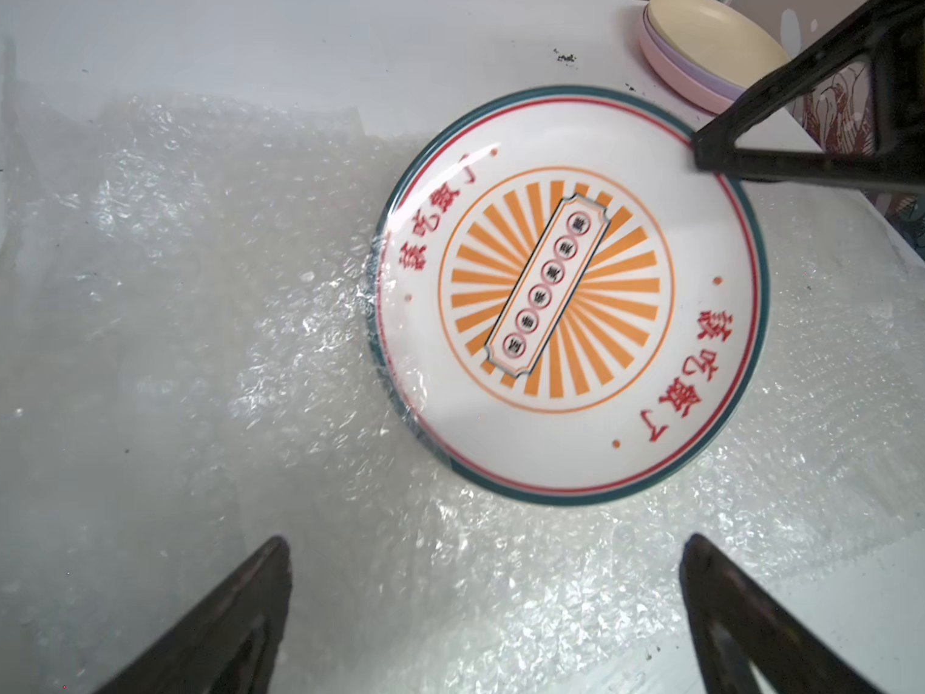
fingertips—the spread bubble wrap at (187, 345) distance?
18.4 cm
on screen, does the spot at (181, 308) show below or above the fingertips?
above
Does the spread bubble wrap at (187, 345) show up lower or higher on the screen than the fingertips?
higher
